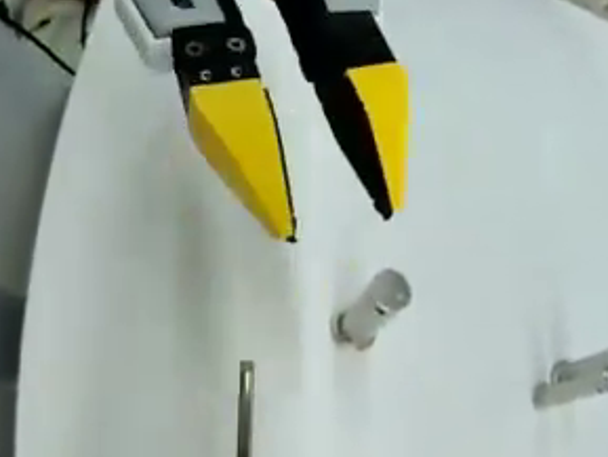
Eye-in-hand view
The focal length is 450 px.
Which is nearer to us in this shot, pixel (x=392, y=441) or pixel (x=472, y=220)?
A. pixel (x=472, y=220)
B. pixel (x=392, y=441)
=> B
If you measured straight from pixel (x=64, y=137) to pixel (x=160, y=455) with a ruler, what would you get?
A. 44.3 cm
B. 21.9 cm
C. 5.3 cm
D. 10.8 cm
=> B
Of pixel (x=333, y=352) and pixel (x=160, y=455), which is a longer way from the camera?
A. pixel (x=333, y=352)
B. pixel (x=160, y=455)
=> A
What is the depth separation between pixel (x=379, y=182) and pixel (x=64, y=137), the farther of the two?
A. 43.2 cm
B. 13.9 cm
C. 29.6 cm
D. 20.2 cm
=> B
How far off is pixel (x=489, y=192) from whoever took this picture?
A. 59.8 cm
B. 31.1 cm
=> B
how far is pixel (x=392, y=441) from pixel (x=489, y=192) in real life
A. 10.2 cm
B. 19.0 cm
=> B
